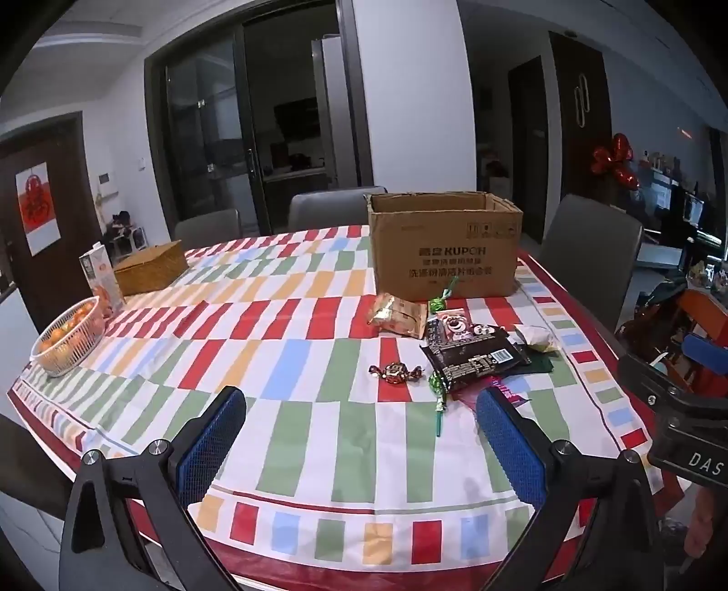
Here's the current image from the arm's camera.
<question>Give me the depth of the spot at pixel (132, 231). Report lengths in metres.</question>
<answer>Roughly 1.589 m from the viewpoint.</answer>
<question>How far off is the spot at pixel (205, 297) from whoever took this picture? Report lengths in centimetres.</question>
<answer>55.1 cm or so.</answer>
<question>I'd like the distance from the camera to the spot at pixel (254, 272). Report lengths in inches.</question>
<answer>The spot at pixel (254, 272) sits about 25.0 in away.</answer>
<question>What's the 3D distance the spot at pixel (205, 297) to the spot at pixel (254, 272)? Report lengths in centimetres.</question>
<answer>Close to 13.5 cm.</answer>
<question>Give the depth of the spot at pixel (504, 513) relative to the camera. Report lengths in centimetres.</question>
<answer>Somewhere near 15.8 cm.</answer>
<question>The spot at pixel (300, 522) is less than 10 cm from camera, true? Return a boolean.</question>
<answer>False</answer>
